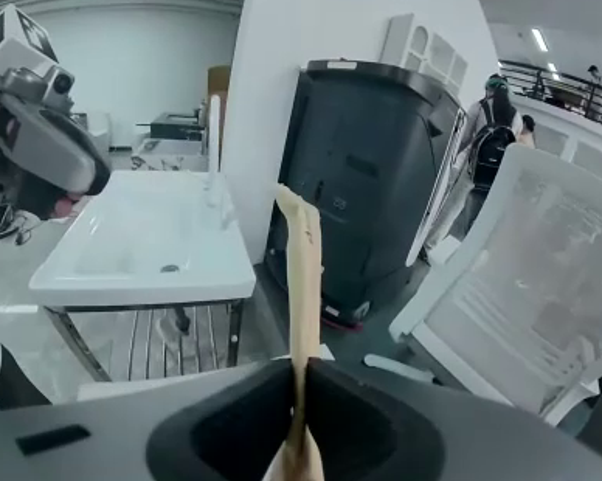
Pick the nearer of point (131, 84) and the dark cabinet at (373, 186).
The dark cabinet at (373, 186) is closest.
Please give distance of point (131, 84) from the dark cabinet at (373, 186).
Roughly 441.6 cm.
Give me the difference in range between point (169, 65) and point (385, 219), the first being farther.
About 218.4 cm.
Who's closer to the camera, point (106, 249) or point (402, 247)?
Point (106, 249) is nearer the lens.
